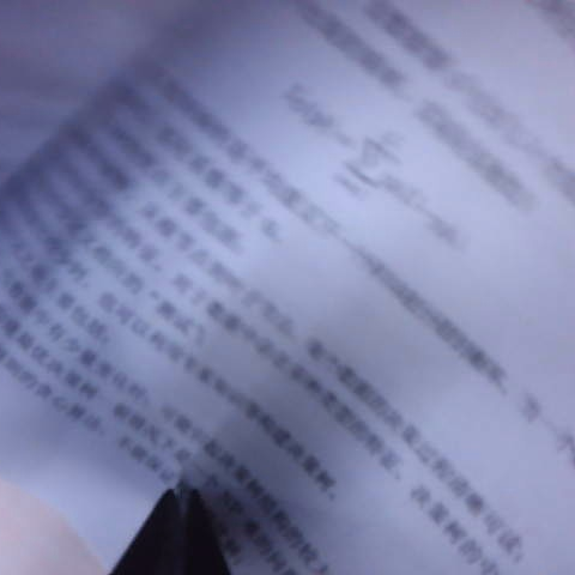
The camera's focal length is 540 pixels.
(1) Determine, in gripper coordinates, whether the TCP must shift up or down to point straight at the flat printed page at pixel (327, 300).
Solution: up
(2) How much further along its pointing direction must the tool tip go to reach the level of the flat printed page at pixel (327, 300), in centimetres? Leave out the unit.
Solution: 2
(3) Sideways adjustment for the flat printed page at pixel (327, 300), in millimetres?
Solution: right: 24
